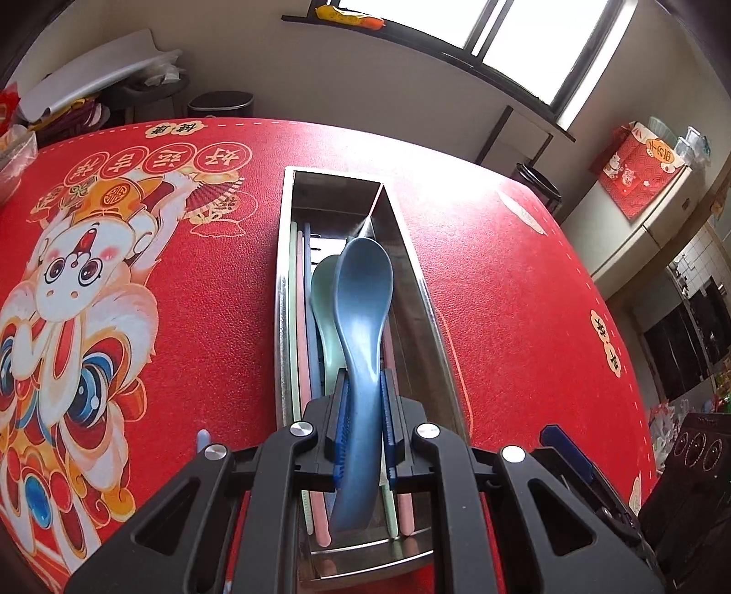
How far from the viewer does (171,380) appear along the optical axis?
0.14 meters

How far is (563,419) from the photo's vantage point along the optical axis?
0.20 m

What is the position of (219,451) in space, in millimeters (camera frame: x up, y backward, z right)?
(-42, -65, -41)

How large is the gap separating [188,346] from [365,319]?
114 mm

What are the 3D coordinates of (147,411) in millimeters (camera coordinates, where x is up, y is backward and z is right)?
(-63, -121, -127)

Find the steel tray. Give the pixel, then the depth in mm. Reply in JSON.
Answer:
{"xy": [423, 293], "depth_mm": 178}

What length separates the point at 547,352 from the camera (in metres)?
0.25

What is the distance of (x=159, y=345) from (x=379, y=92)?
115.7 cm

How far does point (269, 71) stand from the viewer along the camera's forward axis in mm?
736

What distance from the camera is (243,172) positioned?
0.26 metres

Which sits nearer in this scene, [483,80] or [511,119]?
[483,80]

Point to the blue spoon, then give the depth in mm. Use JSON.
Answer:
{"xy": [362, 315], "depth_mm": 136}

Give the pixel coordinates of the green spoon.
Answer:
(325, 293)

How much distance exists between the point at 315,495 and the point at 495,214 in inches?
16.29

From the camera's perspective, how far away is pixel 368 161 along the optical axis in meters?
0.34

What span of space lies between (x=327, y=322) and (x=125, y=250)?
18.4 centimetres

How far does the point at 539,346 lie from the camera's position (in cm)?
24.6

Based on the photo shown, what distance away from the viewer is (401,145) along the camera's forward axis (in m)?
0.42

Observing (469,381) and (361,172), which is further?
(361,172)

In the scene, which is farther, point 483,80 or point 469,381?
point 483,80
